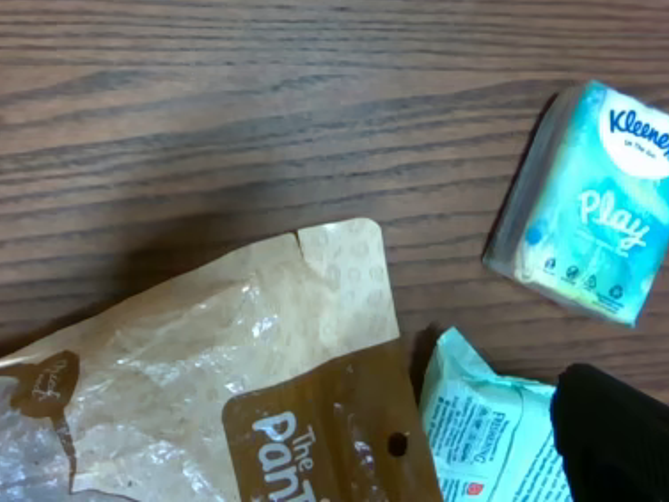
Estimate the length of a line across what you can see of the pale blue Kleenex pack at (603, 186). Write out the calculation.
True size ≈ 7.3 cm
Endpoints: (555, 299), (639, 103)
Size in the image = √((639 - 555)² + (299 - 103)²) = 213 px
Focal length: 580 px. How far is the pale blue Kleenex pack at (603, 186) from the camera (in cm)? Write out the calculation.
Distance = focal length · true size / size in the image = 580 · 7.3 / 213 = 19.9 cm
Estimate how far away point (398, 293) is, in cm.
21.9
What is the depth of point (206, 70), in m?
0.215
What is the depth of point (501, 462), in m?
0.194
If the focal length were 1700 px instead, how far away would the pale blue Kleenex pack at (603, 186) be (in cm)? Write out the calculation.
Distance = focal length · true size / size in the image = 1700 · 7.3 / 213 = 58.3 cm
